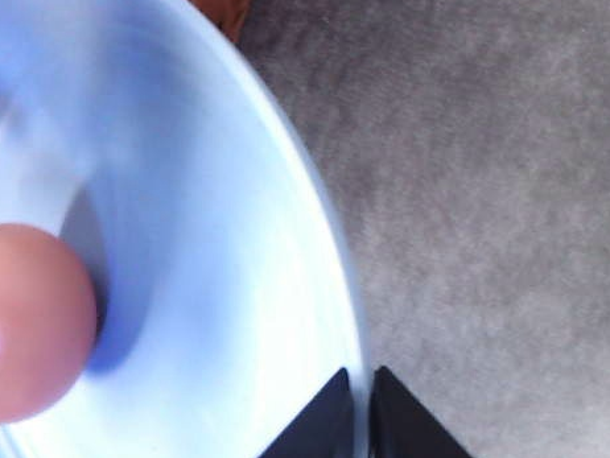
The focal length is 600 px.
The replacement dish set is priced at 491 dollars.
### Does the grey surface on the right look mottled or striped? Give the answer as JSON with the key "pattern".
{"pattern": "mottled"}

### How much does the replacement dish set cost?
491 dollars

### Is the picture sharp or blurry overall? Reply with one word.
Blurry

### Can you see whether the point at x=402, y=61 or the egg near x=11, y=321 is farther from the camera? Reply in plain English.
The point at x=402, y=61 is more distant.

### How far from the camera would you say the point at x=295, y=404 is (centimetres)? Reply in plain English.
14.5 cm or so.

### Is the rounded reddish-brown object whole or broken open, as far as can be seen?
Whole, as far as visible

